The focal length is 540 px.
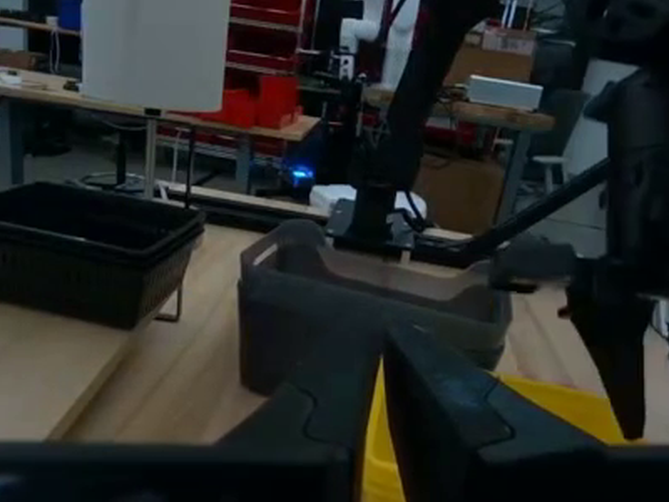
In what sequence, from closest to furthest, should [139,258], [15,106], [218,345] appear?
[139,258] → [218,345] → [15,106]

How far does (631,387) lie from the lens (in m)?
0.289

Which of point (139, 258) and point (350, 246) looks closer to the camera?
point (139, 258)

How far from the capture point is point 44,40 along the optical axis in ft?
12.559

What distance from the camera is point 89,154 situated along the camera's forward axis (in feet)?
12.312

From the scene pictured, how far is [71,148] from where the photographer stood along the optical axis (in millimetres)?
3804

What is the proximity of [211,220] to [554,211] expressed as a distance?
0.479m

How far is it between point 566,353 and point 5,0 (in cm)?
480.5

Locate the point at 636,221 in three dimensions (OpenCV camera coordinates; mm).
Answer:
(164, -16, 293)

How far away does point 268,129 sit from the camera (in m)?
2.333

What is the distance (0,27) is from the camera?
3.799 m

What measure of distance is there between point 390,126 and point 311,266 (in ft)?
0.825

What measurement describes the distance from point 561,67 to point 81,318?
4133 mm

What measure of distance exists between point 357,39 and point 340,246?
2.182m

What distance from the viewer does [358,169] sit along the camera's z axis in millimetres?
746

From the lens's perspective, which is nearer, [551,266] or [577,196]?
[551,266]

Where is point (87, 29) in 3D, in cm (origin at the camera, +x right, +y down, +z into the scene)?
(-26.4, -23.7, 57.5)

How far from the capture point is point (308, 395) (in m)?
0.070

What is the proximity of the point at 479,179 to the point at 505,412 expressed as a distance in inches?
105.20

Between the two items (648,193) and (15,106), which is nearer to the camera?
(648,193)

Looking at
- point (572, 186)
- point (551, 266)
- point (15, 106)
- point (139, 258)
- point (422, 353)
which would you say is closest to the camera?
point (422, 353)

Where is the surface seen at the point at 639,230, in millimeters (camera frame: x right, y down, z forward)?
(165, -11, 291)

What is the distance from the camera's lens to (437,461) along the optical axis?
2.88 inches
